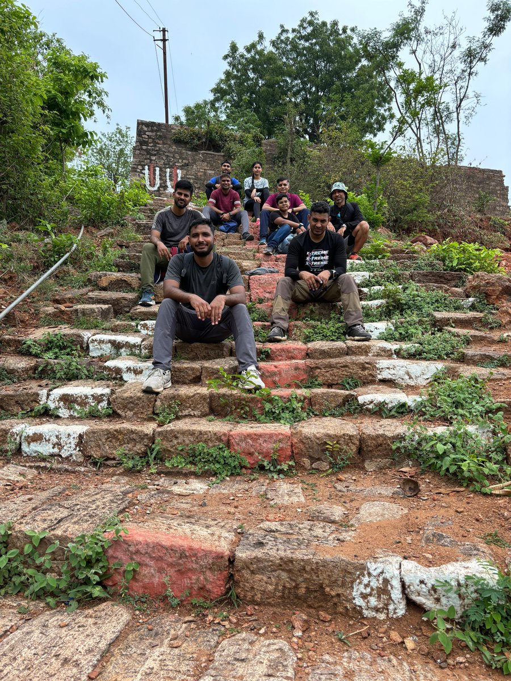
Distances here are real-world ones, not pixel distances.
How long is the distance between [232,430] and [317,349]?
4.05ft

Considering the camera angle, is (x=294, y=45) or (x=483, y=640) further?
(x=294, y=45)

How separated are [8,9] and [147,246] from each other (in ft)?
10.2

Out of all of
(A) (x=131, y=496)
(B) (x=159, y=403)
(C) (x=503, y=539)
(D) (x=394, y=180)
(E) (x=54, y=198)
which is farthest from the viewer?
(D) (x=394, y=180)

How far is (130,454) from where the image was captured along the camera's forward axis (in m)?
2.83

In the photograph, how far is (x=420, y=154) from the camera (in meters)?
10.8

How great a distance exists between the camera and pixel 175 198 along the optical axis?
4867 mm

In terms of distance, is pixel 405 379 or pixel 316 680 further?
pixel 405 379

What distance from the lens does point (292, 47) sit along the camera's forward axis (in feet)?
74.7

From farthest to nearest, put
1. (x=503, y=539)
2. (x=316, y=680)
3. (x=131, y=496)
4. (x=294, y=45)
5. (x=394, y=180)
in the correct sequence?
(x=294, y=45) → (x=394, y=180) → (x=131, y=496) → (x=503, y=539) → (x=316, y=680)

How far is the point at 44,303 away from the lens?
15.2 ft

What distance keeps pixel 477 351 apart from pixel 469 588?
7.40 ft

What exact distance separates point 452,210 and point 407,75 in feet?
12.1

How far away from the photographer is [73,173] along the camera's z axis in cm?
721

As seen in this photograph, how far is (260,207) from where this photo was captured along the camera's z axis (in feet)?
24.8

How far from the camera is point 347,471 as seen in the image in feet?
8.59

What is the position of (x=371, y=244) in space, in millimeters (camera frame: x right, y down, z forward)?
(1729, -1433, 6531)

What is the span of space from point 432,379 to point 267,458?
1364 mm

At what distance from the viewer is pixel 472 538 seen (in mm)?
1836

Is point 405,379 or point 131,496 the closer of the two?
point 131,496

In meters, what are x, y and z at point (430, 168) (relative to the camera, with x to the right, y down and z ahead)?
(3.82, -3.77, 9.60)

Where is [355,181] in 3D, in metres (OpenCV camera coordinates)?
(2.45, -3.92, 10.78)

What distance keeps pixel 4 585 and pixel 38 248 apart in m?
4.30
